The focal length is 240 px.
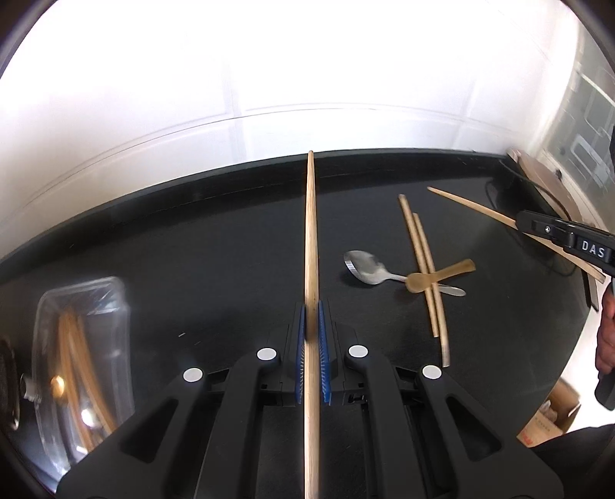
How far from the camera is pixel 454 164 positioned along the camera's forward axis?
1.362 ft

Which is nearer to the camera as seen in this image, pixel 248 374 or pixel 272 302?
pixel 248 374

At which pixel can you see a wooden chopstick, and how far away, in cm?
(311,238), 15.0 cm

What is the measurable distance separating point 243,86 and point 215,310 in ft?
0.86

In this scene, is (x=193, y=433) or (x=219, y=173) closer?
(x=193, y=433)

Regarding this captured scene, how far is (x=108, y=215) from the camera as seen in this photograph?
0.858ft

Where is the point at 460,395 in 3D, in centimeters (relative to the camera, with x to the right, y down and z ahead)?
(4.8, 4.4, 5.2)

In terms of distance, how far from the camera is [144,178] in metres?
0.27

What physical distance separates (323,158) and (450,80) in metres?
0.30

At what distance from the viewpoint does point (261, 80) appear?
0.23m

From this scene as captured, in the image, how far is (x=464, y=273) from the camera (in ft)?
0.82

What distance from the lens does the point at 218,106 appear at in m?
0.24

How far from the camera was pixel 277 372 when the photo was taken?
74mm

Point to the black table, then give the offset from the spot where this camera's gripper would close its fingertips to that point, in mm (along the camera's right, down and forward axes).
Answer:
(191,250), offset (-136, -40, 126)

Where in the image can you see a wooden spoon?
(434, 276)

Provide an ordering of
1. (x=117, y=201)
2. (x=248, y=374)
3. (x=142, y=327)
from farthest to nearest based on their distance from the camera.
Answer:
(x=117, y=201), (x=142, y=327), (x=248, y=374)

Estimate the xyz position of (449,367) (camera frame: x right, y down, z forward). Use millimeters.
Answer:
(142, 113, 183)

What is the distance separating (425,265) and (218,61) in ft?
1.14

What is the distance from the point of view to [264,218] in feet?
0.95

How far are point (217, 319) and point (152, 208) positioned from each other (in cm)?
20.8
